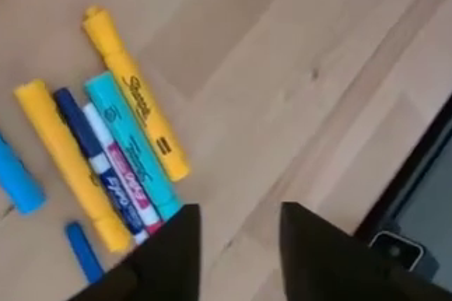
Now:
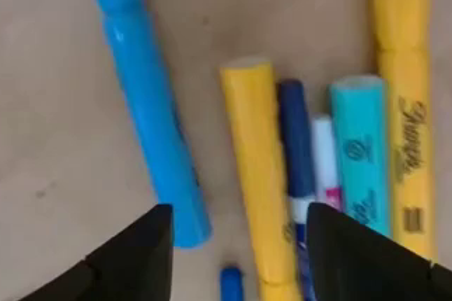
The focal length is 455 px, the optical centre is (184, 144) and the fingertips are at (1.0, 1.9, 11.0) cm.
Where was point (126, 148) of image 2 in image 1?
out of view
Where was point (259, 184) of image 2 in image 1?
[65, 156]
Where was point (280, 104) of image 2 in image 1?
[57, 102]
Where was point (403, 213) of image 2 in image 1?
[156, 143]
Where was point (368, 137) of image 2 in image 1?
[114, 104]
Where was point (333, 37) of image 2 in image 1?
[76, 57]
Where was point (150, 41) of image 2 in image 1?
out of view
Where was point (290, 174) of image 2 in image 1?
[81, 144]
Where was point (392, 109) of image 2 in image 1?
[121, 85]
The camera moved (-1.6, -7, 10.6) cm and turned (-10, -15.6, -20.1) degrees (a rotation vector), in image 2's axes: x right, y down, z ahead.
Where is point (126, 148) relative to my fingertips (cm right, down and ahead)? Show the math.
Same point in image 1: out of view, so can't triangulate
Depth: about 18.1 cm
Right of the camera = (x - centre x) * depth / focal length = (126 - 184) * 18.1 / 455 = -2.3 cm
Down from the camera = (y - centre y) * depth / focal length = (148 - 144) * 18.1 / 455 = 0.2 cm
Offset = (right, down, depth) - fingertips = (-2.3, 0.2, 18.1) - (1.0, 1.9, 11.0) = (-3.3, -1.7, 7.1) cm
Between the fingers? no
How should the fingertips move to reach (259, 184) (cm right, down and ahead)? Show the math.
Same point in image 1: (65, 156)
Lens distortion: small
With the camera's turn undone = (65, 156) rotated by (10, 15.6, 20.1) degrees = (205, 58)
Disparity in y = 58 - 184 = -126 px
Pixels from centre = 58 - 144 = -86 px
Depth = (focal length * move down - pixels from centre * move ahead) / disparity = (455 * (-7) - (-86) * 10.6) / (-126) = (-3185 - (-911.6)) / (-126) = -2273.4 / (-126) = 18.0 cm
Right of the camera = (x - centre x) * depth / focal length = (259 - 184) * 18.0 / 455 = 3.0 cm
Down from the camera = (y - centre y) * depth / focal length = (184 - 144) * 18.0 / 455 = 1.6 cm
Offset = (right, down, depth) - fingertips = (3.0, 1.6, 18.0) - (1.0, 1.9, 11.0) = (2.0, -0.3, 7.0) cm
Between the fingers? no
